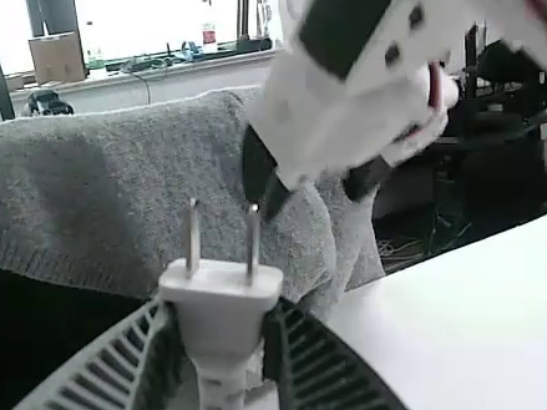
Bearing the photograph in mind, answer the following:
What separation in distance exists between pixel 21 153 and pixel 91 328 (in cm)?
16.3

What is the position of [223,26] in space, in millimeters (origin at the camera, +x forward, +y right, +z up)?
(2890, -258, 921)

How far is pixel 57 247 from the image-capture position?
408 mm

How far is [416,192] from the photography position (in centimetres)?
238.9

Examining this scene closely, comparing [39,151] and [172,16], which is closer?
[39,151]

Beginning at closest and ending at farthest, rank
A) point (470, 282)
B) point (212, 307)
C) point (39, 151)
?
point (212, 307), point (39, 151), point (470, 282)

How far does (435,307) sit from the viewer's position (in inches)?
22.50

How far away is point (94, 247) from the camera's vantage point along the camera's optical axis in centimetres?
41.2

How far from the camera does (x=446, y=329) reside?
0.531 metres

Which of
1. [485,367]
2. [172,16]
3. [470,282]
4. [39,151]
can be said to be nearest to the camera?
[39,151]

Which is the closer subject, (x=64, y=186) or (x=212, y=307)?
(x=212, y=307)

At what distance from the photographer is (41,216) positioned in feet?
1.303

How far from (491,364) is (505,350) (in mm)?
25

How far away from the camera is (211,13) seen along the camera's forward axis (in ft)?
9.360

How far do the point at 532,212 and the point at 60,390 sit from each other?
2.086 meters

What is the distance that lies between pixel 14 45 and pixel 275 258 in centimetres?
244.7

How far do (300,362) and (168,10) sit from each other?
9.476 feet

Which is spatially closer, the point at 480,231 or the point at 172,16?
the point at 480,231

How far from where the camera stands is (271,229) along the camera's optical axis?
0.420 m

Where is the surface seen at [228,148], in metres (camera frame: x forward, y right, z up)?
(0.417, -0.033, 0.042)

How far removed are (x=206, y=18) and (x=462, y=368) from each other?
2660mm

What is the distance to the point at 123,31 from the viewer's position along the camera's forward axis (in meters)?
2.686

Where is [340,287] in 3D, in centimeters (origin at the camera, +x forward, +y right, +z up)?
(49.5, 5.8, -7.1)
